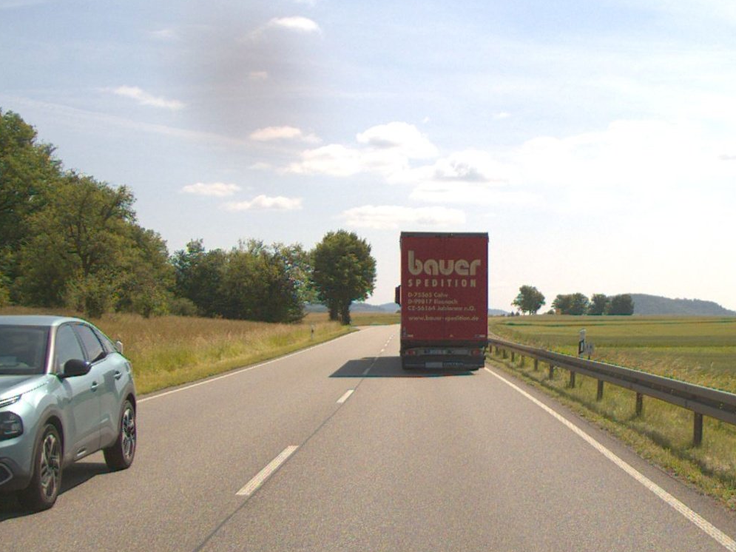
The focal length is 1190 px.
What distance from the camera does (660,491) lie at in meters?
10.7

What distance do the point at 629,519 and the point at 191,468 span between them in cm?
515

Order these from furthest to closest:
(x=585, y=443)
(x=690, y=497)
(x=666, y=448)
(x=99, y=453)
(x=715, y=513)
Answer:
1. (x=585, y=443)
2. (x=666, y=448)
3. (x=99, y=453)
4. (x=690, y=497)
5. (x=715, y=513)

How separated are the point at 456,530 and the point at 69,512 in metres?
3.20

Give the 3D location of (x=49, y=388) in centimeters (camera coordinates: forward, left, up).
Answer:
(1090, 284, -96)

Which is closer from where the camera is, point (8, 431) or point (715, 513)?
point (715, 513)

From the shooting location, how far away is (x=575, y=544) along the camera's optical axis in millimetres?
8147

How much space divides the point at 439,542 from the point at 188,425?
1006 cm

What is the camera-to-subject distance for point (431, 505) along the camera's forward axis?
994 cm

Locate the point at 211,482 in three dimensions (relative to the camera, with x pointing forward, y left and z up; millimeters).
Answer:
(11520, 1488, -1885)

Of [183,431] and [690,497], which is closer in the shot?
[690,497]

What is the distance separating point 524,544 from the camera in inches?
324

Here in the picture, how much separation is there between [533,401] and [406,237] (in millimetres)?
11585

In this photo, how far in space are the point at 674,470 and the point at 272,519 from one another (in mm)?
5003

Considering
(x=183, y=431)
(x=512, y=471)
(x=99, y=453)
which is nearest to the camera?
(x=99, y=453)

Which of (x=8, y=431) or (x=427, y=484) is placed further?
(x=427, y=484)

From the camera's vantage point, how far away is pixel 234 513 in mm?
9606

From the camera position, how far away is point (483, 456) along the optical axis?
1363 cm

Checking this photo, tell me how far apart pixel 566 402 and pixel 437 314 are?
38.9 ft

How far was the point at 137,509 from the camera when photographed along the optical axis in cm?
996

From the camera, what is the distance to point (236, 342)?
191 ft

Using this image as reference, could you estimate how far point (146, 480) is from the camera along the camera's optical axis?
11676 millimetres

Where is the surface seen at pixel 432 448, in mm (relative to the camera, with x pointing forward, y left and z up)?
(14437, -782, -2004)
